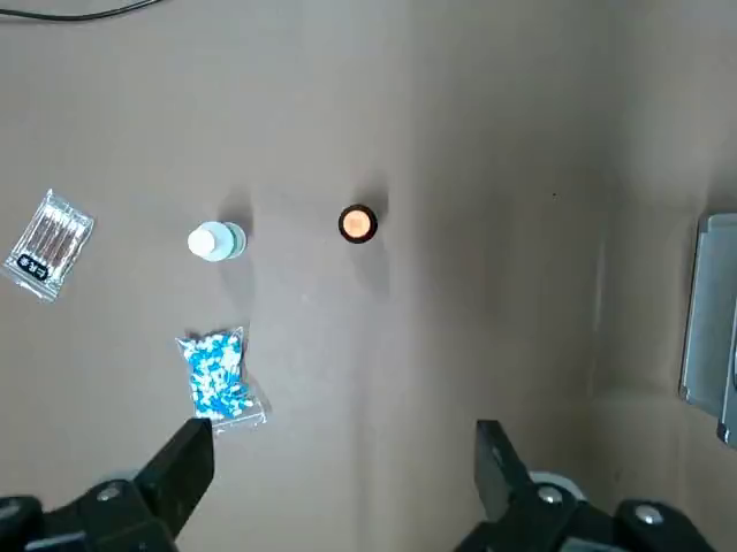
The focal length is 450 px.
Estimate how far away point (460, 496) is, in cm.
61.5
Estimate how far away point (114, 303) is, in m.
0.586
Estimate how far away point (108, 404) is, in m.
0.602
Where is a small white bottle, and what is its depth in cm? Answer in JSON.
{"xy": [215, 240], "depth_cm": 49.2}
